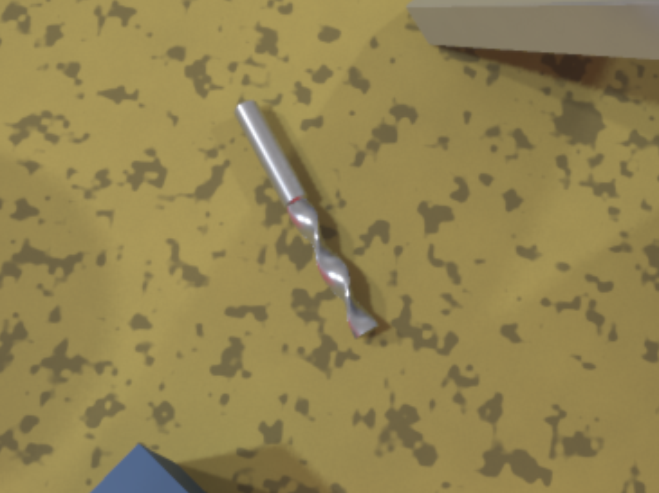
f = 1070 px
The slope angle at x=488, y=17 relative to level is 90 degrees.
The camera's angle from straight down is 18 degrees.
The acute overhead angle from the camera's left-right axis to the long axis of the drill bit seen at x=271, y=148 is 63 degrees.
